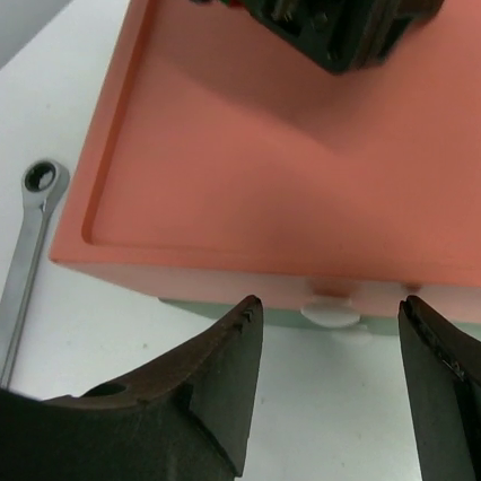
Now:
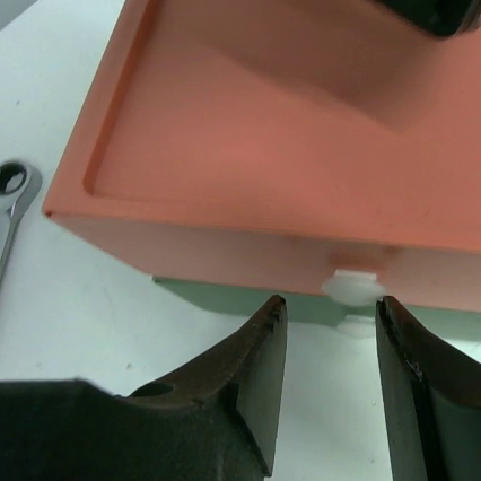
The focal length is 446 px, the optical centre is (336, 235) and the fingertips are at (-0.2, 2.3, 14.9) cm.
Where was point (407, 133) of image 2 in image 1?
[352, 160]
